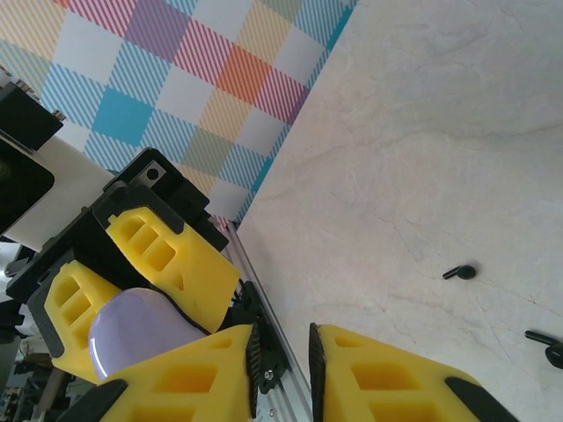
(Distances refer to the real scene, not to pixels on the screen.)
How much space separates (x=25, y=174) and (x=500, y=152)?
1.221ft

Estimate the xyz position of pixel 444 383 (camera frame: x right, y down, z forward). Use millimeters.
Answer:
(29, 30, 60)

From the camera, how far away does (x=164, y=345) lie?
9.8 cm

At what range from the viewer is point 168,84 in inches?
25.52

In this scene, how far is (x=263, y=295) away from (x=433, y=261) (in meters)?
0.323

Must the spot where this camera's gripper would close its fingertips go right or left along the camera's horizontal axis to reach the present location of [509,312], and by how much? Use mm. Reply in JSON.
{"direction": "right", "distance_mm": 190}

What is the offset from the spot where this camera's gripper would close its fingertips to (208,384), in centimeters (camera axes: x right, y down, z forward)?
(-1.6, 0.0, -2.3)

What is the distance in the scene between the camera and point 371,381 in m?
0.070

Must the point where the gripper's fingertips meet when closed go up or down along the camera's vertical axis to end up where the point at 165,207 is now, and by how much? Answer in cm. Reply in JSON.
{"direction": "up", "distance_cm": 3.7}

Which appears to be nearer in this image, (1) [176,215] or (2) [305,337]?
(1) [176,215]

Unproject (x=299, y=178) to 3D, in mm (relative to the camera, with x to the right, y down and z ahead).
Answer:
(40, -60, 622)

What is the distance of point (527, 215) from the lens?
294 millimetres

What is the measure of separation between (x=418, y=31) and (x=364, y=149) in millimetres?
178

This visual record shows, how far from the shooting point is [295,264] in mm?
553

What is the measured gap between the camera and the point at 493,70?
0.362 m

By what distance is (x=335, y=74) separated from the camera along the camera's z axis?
2.059 ft

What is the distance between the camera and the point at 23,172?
0.138 m

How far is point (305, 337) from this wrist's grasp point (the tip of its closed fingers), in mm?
414

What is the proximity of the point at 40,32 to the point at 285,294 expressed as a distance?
57.6cm

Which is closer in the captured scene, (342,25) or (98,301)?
(98,301)

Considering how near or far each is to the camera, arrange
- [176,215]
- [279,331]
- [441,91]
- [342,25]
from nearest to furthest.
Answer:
[176,215] → [441,91] → [279,331] → [342,25]

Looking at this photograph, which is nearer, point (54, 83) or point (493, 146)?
point (493, 146)

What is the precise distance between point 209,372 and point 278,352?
47.2 centimetres

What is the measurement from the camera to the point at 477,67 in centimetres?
38.0

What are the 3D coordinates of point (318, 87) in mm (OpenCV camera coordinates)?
(79, -241, 666)

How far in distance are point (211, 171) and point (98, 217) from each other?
61.5 cm

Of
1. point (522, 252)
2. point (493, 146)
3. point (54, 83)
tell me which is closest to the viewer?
point (522, 252)
